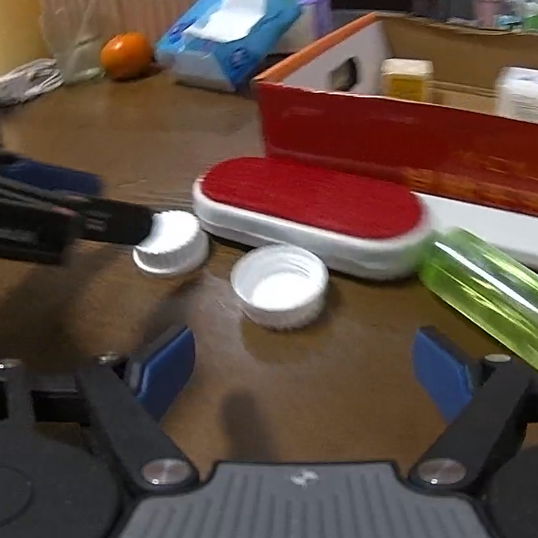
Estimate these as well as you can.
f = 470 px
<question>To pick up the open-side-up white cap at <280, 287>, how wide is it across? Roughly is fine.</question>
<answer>4cm</answer>
